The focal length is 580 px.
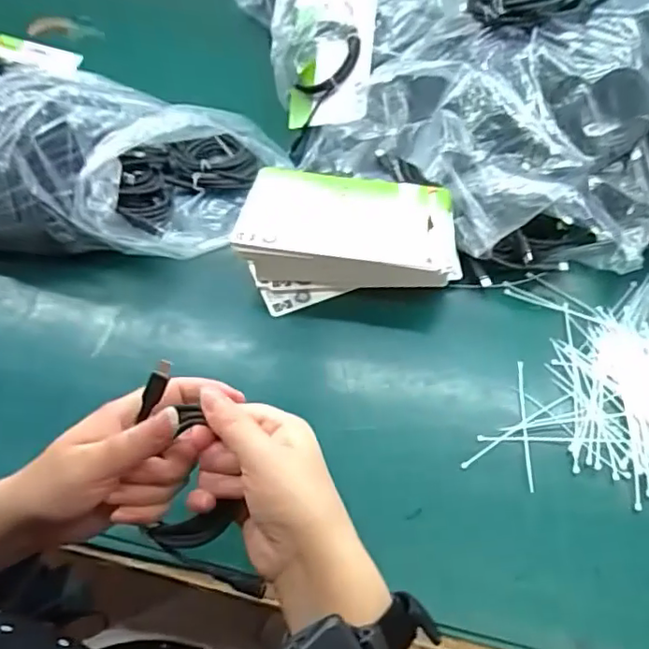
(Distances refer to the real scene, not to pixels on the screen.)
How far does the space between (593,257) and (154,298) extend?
417 millimetres

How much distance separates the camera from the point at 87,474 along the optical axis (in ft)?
1.055

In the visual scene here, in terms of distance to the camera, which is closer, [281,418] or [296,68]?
[281,418]

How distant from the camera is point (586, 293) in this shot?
1.838ft

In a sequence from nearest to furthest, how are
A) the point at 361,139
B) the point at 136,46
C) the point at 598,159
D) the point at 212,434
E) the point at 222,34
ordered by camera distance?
the point at 212,434 < the point at 598,159 < the point at 361,139 < the point at 222,34 < the point at 136,46

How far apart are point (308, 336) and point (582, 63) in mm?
341

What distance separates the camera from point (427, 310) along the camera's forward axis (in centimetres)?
52.3

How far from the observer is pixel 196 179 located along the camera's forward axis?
2.034ft

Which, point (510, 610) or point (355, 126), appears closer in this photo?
point (510, 610)

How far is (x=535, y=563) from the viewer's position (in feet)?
1.252

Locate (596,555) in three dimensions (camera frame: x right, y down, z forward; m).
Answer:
(0.192, 0.163, 0.379)

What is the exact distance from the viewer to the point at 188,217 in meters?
0.607

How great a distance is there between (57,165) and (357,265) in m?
0.287

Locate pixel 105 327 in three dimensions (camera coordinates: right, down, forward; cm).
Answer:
(-19.9, 0.5, 55.8)

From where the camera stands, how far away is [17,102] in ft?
1.859

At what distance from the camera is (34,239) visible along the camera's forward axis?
55.7 centimetres

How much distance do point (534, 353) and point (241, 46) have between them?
0.664 meters

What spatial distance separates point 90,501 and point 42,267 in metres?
0.319

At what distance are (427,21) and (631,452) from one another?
0.487 meters

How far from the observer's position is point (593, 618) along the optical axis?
35.6 cm

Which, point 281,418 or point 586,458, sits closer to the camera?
point 281,418

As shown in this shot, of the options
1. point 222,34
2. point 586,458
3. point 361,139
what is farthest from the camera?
point 222,34

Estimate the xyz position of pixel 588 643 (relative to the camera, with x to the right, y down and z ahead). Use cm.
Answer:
(17.2, 20.8, 34.8)
